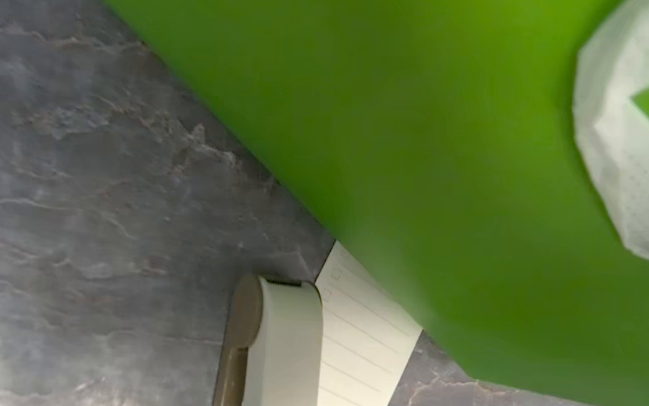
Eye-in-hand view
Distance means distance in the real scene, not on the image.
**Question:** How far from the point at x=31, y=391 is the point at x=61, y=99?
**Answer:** 0.089 m

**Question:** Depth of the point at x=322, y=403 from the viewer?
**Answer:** 0.188 m

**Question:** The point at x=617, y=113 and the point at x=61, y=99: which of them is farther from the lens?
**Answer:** the point at x=61, y=99

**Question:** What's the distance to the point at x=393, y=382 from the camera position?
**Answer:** 0.211 m

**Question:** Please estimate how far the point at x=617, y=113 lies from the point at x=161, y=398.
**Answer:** 0.158 m

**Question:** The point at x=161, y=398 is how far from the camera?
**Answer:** 0.151 m

